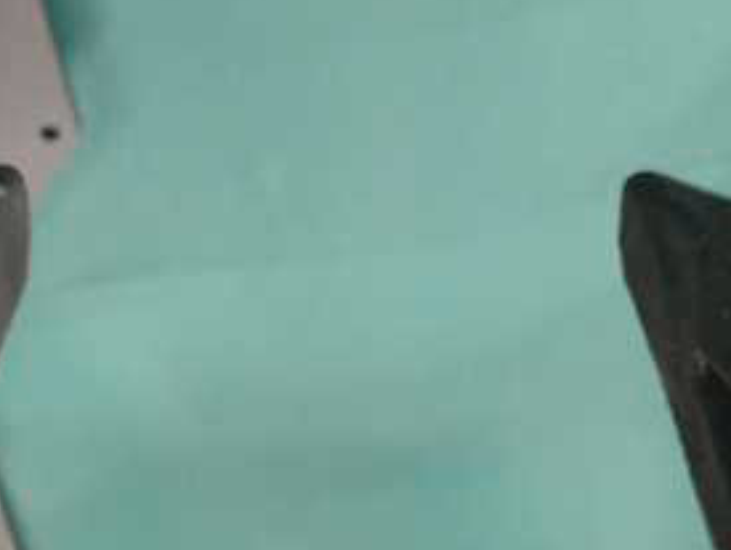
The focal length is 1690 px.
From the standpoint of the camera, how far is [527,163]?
46.0 cm

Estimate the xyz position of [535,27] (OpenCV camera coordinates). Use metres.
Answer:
(0.044, -0.064, 0.438)

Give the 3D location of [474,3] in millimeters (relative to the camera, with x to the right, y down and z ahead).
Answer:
(28, -70, 432)

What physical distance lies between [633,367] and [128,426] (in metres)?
0.148

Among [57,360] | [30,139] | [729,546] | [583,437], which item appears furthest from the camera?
[583,437]

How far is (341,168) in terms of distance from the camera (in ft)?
1.491

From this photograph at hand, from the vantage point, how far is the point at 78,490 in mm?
505

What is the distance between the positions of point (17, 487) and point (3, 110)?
135 mm

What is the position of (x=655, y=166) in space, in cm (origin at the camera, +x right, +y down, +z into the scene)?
(7.9, -3.0, 46.5)

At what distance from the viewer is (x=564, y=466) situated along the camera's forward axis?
51.9 cm

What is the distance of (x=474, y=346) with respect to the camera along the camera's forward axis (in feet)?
1.611

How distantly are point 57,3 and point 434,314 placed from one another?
141 mm

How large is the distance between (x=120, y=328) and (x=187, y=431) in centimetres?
4.1

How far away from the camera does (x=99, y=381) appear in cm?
48.4

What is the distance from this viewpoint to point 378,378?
49.3 centimetres

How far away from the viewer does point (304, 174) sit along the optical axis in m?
0.454

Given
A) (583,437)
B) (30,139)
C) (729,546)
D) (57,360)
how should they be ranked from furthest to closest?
(583,437) > (57,360) > (30,139) > (729,546)

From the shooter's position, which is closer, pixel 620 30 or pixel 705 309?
pixel 705 309

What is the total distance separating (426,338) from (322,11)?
0.353 ft

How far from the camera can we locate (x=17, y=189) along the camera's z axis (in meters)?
0.153

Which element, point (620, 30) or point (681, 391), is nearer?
point (681, 391)

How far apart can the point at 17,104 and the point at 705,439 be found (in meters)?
0.300

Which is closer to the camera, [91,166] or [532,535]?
[91,166]
